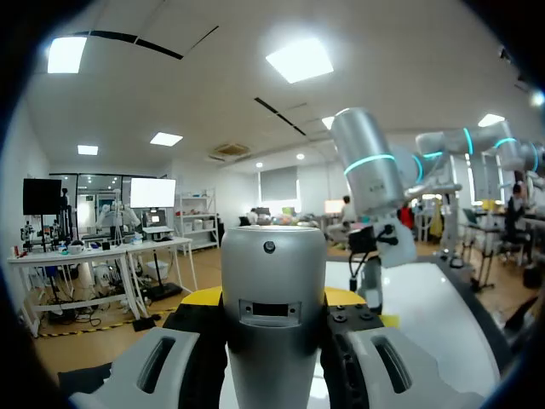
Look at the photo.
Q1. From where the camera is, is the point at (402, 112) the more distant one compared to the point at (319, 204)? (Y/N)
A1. N.

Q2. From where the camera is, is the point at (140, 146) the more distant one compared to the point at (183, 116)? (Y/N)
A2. Y.

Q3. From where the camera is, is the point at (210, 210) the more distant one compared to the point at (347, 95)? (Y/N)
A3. Y.

